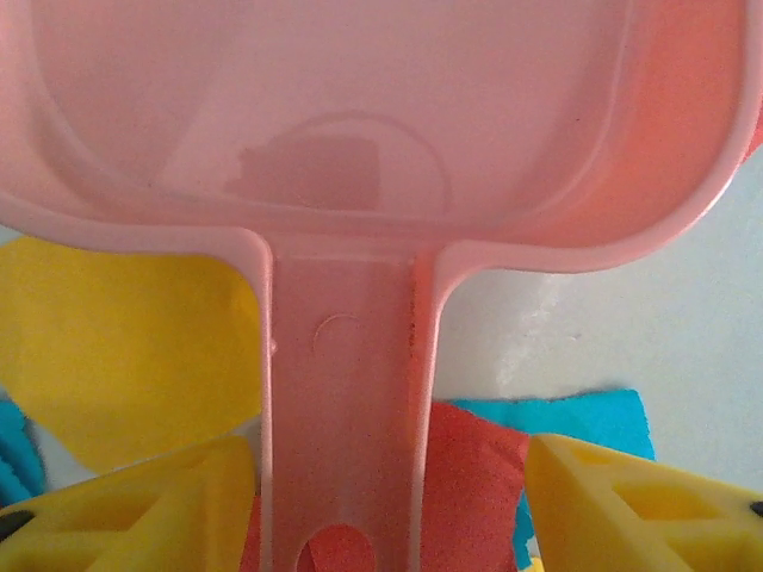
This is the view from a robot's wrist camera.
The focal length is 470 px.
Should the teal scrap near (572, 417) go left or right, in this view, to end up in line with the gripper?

Left

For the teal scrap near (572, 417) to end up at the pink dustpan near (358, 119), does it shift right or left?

Left

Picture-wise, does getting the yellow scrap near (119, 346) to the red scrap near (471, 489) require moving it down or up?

Down

